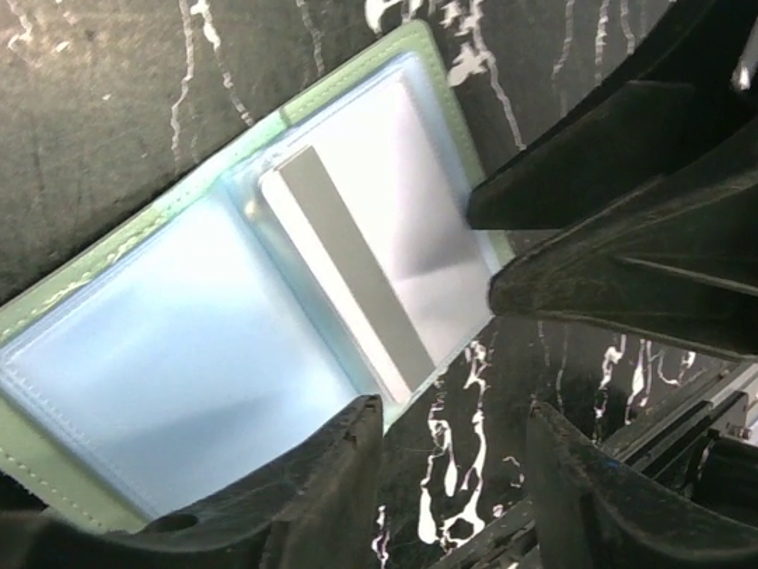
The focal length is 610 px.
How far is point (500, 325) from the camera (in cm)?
25.1
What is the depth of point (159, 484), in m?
0.147
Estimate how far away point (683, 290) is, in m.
0.170
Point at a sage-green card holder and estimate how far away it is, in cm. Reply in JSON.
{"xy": [276, 297], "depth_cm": 15.9}
